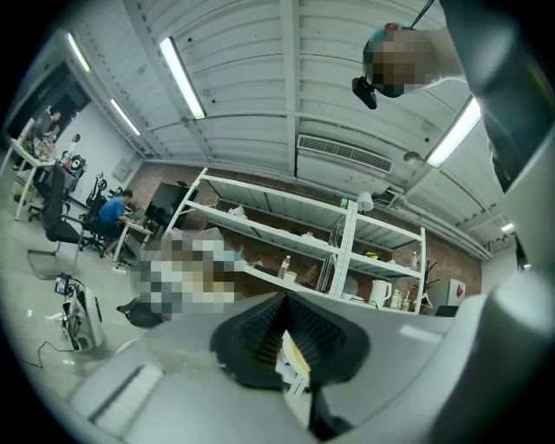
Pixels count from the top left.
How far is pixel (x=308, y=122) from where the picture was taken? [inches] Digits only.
57.7
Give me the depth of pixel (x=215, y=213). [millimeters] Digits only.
1328
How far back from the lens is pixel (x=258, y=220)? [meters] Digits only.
1.927
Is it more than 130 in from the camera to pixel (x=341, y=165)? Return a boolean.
false
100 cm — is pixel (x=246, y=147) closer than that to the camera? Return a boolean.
false
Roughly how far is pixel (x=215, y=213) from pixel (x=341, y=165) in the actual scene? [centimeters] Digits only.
166.5
